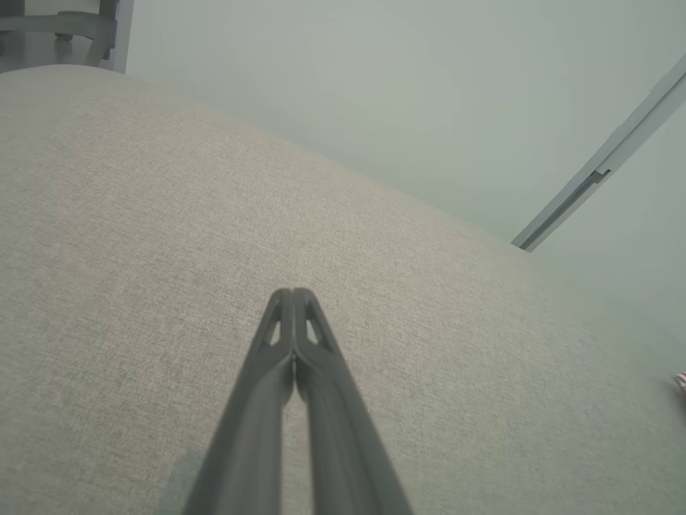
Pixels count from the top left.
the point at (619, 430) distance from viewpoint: 30.1cm.
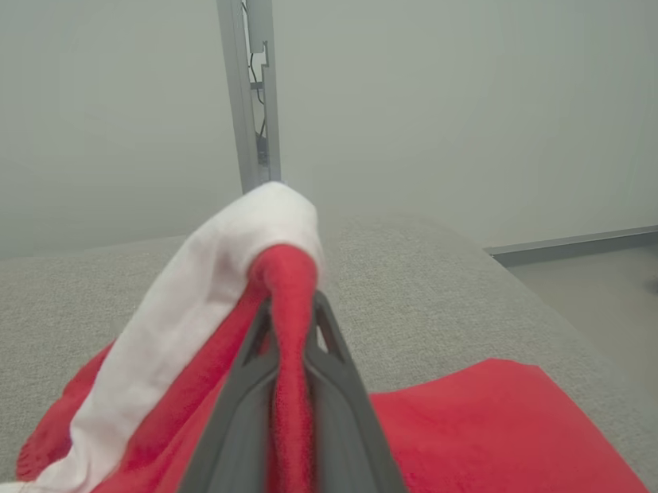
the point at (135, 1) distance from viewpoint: 46.4cm.
